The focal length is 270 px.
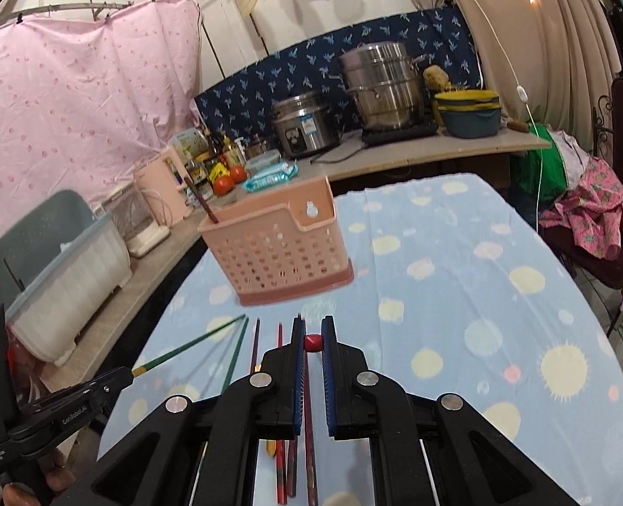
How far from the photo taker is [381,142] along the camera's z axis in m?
0.892

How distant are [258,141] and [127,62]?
0.808 meters

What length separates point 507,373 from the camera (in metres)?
0.196

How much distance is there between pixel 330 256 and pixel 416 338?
0.522 feet

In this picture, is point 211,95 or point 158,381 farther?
point 211,95

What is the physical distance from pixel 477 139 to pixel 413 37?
643mm

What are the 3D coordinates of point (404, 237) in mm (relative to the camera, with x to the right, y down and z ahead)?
(156, -26, 439)

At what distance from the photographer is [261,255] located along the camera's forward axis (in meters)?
0.365

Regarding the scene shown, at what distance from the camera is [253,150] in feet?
4.062

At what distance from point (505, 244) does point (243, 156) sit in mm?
1203

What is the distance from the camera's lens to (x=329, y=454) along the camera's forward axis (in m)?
0.199

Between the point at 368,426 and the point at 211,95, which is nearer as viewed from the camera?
the point at 368,426

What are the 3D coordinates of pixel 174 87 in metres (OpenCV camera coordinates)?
(-0.684, -0.826, 1.047)

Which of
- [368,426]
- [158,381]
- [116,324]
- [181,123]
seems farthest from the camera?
[181,123]

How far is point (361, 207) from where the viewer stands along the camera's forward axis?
580mm

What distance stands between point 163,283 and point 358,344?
0.485 meters

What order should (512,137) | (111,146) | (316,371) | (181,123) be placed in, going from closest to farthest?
(316,371) → (512,137) → (111,146) → (181,123)

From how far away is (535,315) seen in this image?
0.228 m

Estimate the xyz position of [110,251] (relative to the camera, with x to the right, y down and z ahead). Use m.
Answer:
(-0.486, -0.008, 0.528)

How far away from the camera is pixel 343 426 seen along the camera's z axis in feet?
0.202

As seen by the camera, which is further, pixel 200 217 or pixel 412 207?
pixel 200 217

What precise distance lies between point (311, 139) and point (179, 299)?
0.797 metres

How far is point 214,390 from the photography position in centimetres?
29.9
